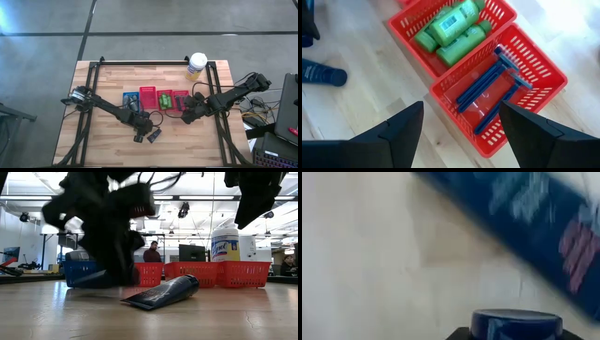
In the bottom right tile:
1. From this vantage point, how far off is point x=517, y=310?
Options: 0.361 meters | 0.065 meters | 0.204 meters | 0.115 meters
0.115 meters
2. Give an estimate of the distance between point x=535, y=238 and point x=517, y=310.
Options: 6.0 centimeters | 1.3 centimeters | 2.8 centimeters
2.8 centimeters
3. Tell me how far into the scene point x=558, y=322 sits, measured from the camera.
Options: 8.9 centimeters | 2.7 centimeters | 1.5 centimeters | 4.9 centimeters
8.9 centimeters
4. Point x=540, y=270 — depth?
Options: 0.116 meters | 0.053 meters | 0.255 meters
0.116 meters
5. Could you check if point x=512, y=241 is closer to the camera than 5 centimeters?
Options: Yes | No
No
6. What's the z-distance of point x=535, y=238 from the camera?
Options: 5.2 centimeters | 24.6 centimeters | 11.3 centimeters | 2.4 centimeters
11.3 centimeters
